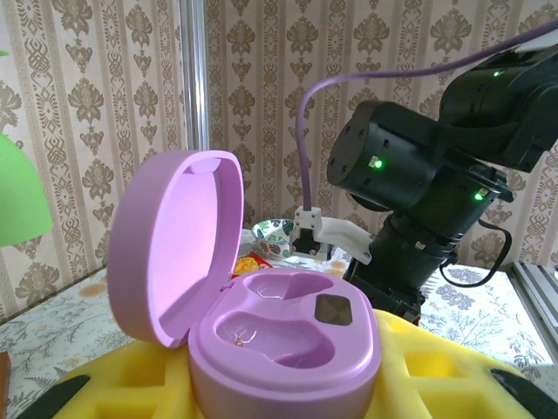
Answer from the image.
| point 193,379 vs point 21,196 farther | point 21,196 |
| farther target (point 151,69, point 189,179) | point 151,69 |
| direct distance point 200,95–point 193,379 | 32.2 inches |
